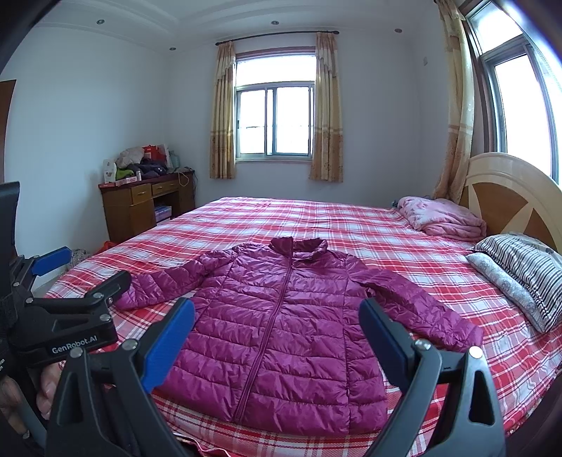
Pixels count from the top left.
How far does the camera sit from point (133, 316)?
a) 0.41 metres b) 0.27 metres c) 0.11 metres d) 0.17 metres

a

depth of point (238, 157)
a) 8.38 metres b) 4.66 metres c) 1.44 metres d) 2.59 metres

d

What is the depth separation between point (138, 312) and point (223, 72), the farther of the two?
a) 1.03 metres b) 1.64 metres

b

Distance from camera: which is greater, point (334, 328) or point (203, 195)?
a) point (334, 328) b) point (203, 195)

b

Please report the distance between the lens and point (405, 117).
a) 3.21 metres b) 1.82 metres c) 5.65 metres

b

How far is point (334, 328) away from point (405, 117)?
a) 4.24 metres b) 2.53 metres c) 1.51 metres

b

